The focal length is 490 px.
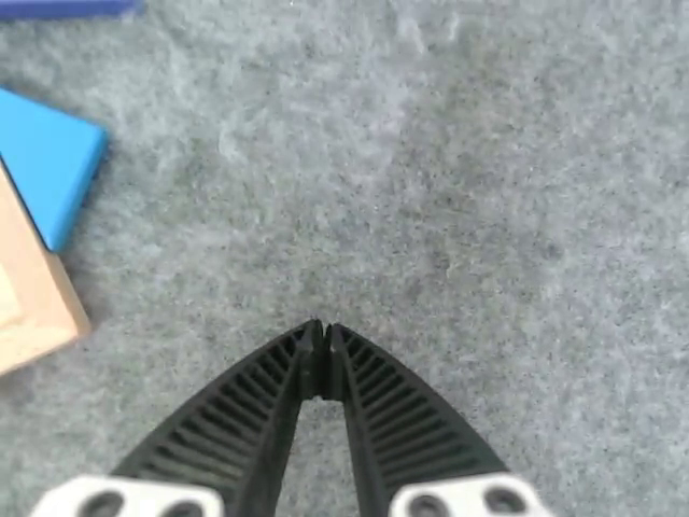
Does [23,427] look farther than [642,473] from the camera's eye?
No

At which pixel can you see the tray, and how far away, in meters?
[32,312], 0.123 meters

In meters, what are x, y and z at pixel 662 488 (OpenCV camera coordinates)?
(0.103, 0.075, 0.155)

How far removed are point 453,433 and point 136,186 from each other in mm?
104

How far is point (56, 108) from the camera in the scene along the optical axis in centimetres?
13.5

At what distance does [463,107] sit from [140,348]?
0.119 metres

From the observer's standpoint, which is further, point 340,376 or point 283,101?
point 283,101

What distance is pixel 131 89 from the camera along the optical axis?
0.138m

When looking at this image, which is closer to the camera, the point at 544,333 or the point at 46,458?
the point at 46,458

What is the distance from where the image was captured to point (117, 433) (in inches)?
5.13

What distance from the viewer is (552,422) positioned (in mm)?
151

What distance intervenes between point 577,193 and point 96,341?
15.1cm

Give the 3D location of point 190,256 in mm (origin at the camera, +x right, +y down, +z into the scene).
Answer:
(-42, 1, 137)

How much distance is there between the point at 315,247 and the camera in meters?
0.142

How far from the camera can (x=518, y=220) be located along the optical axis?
0.506 feet

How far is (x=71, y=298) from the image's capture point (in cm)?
12.8

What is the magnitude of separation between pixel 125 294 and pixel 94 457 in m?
0.043

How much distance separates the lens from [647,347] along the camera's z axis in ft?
0.519
